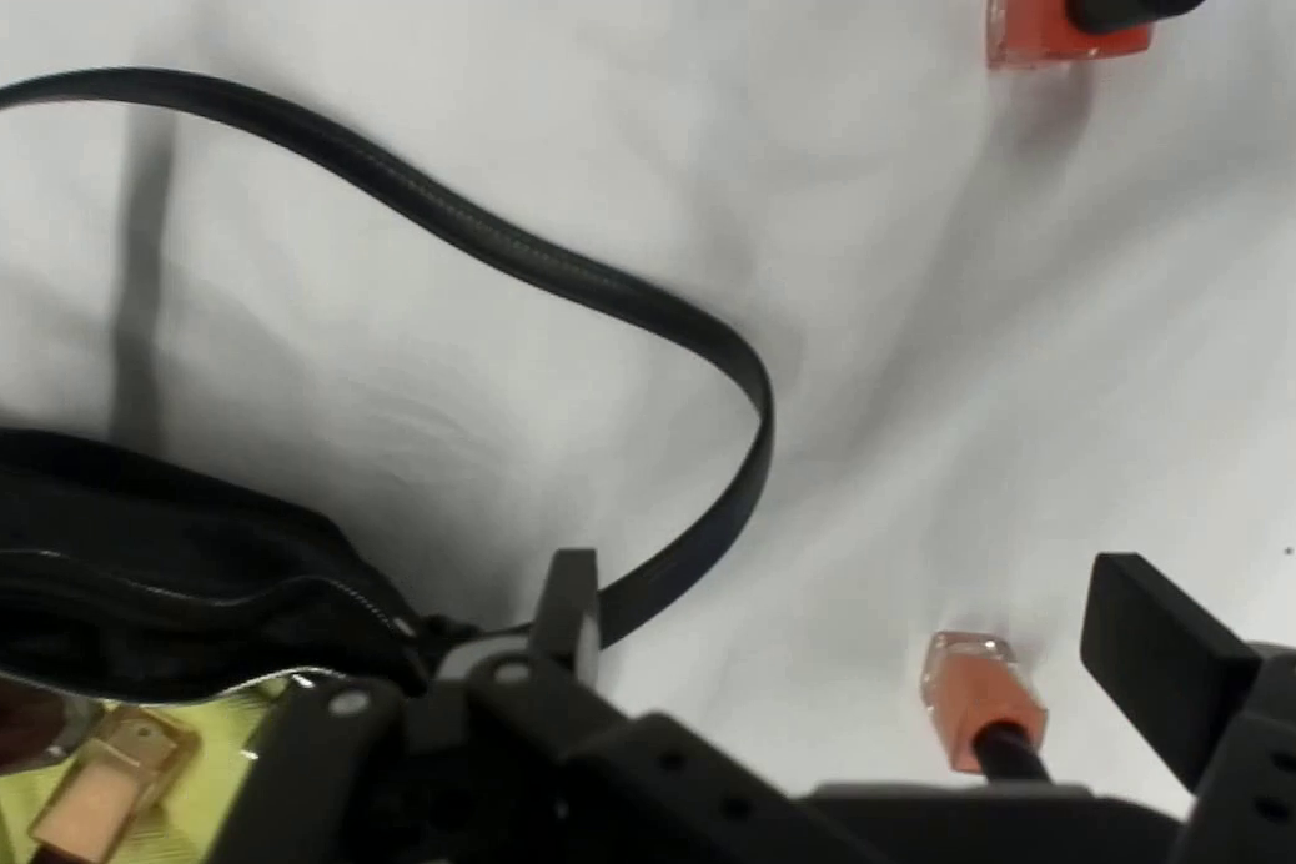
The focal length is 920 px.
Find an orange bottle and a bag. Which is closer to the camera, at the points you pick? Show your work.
Orange bottle: at (984, 703), depth ≈ 29.3 cm
Bag: at (157, 525), depth ≈ 23.5 cm
Compare the depths: 23.5 < 29.3
Answer: bag
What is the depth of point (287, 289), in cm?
28.8
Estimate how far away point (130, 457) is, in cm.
29.9
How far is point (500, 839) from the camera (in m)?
0.12
